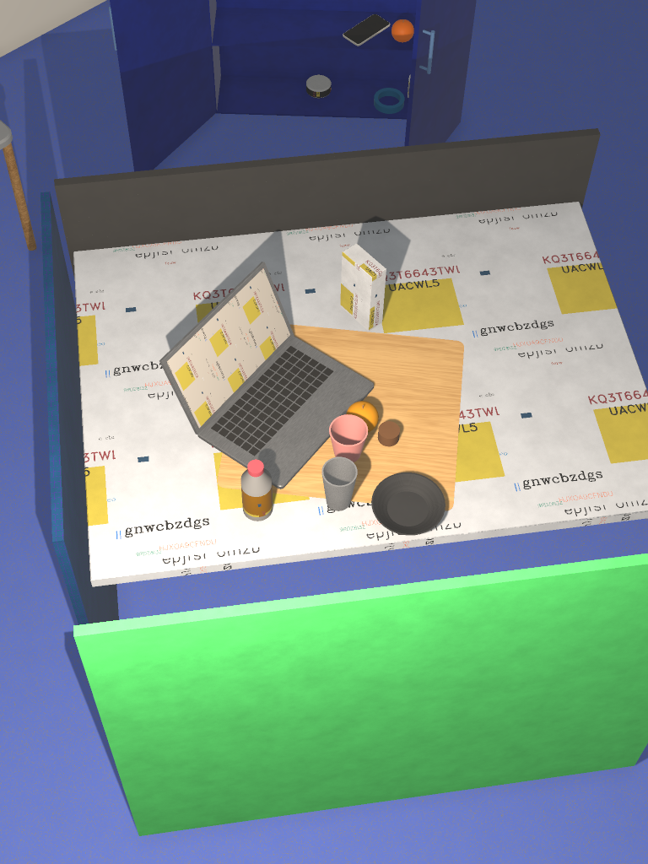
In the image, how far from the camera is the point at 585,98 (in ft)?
14.549

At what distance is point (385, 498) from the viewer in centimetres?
251.0

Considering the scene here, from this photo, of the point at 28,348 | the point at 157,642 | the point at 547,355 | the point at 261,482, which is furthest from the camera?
the point at 28,348

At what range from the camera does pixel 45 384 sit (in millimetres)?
3710

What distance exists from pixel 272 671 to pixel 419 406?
63.7cm

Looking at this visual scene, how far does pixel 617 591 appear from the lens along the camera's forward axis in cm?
229.2

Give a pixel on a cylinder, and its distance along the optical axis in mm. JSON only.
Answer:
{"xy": [388, 434], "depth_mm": 2574}

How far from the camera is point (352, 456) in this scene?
99.85 inches

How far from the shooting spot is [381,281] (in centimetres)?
265.3

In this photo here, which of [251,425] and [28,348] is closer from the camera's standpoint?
[251,425]

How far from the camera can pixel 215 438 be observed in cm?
258.1

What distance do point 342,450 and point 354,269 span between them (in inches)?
15.53

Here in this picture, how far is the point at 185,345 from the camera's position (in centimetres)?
249.8

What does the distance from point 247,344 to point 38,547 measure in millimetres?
1088

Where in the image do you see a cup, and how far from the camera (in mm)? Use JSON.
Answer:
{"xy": [338, 482], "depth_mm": 2504}

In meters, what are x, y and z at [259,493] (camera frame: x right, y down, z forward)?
(-0.119, 0.113, 2.406)

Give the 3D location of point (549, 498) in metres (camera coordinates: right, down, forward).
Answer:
(0.439, 0.129, 2.526)

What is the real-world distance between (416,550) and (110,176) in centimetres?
129.3

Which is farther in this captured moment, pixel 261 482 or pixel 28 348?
pixel 28 348
